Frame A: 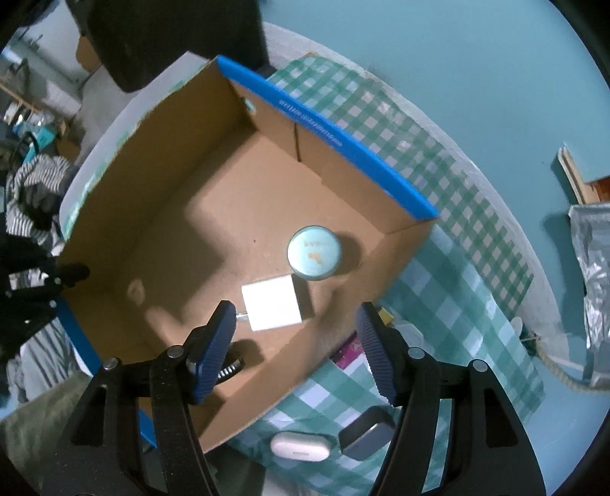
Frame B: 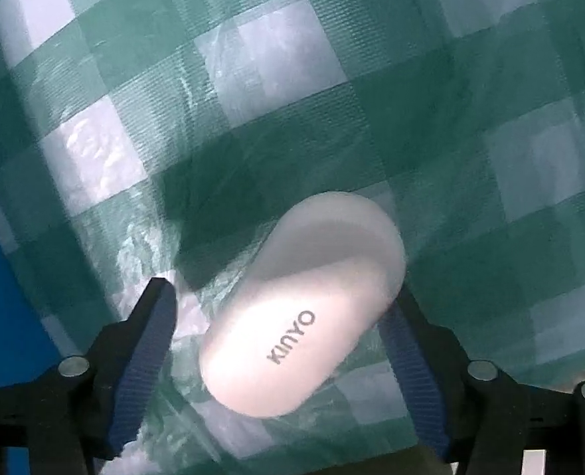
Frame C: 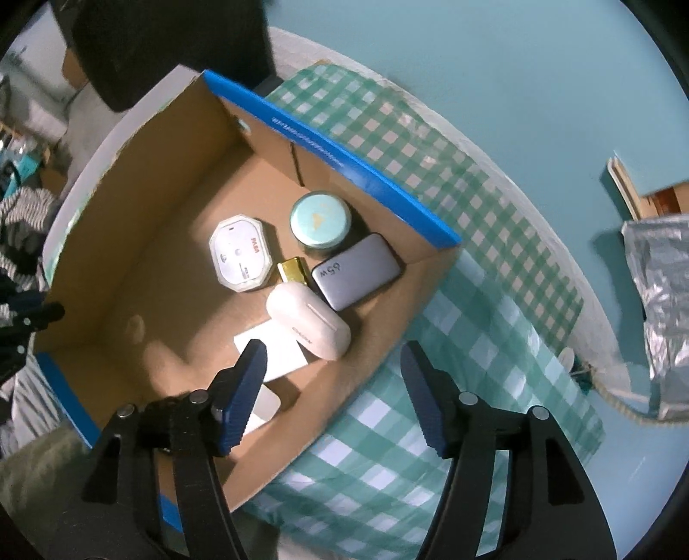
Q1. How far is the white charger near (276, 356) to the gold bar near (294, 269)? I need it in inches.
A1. 3.0 inches

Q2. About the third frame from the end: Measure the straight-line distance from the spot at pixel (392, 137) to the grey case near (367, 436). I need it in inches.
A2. 27.3 inches

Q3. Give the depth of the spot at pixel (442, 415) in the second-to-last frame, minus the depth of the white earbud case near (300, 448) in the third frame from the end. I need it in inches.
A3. -5.3 inches

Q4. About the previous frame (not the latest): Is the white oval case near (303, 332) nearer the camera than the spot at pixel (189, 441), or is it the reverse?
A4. the white oval case near (303, 332)

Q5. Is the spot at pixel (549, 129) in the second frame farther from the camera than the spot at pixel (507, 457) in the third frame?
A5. no

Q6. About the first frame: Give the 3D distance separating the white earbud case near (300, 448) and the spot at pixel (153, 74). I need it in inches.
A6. 38.5 inches

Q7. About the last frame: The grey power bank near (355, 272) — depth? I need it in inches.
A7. 8.1 inches

